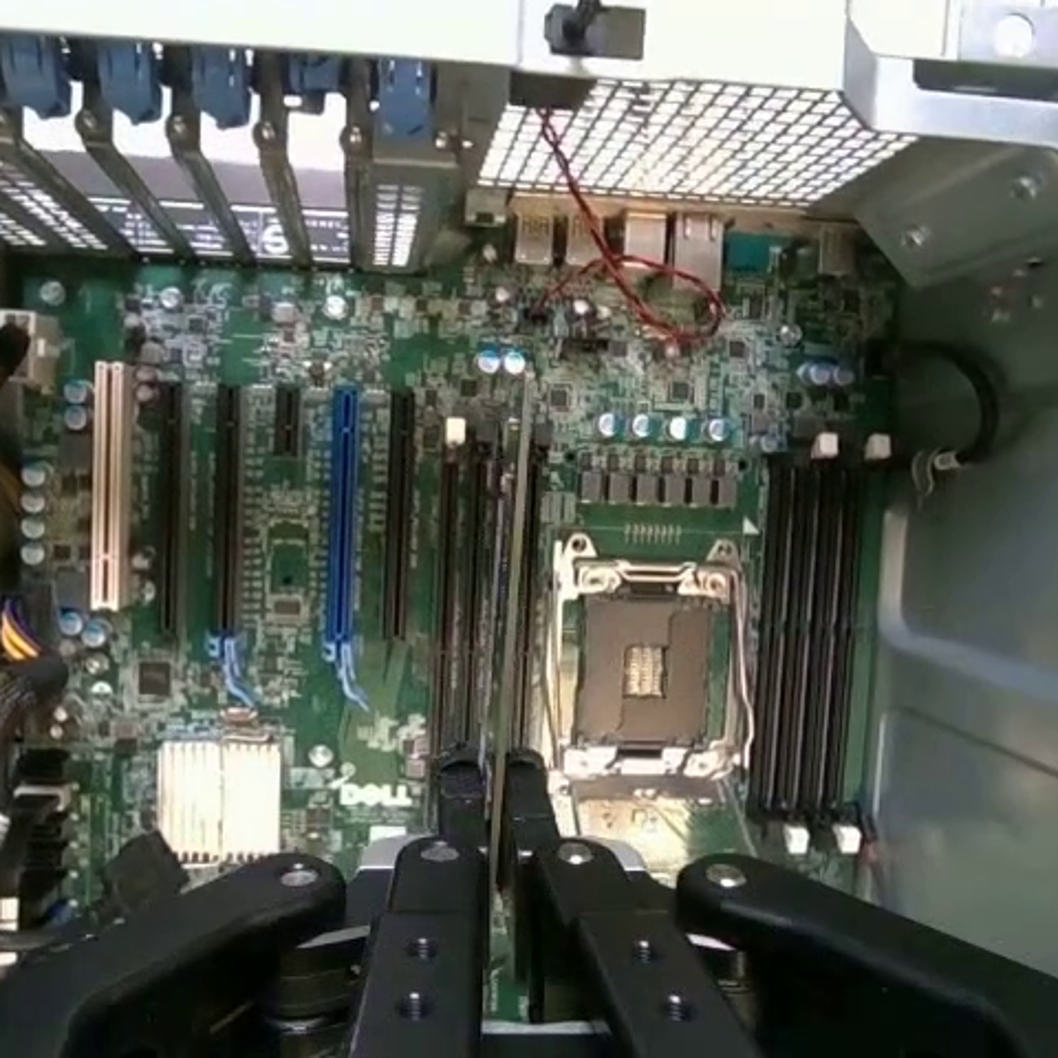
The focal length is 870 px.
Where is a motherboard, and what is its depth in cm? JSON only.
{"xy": [355, 527], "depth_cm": 31.8}
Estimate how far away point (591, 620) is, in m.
0.324
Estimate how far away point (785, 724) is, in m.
0.330
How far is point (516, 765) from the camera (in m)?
0.153
